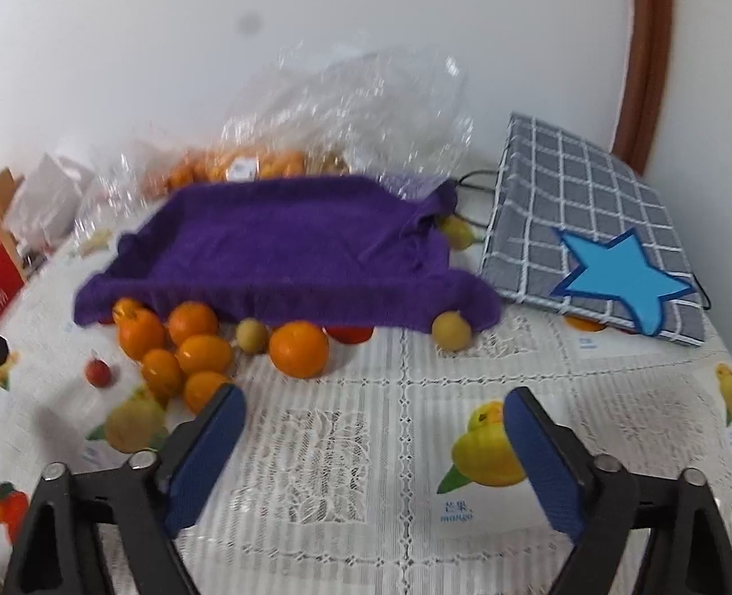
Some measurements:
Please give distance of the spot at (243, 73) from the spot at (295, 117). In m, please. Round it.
Best guess: 0.13 meters.

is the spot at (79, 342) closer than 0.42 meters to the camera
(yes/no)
yes

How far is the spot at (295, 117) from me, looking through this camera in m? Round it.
Depth: 0.48 meters.

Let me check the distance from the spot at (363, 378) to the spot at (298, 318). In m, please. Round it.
Best guess: 0.07 meters.

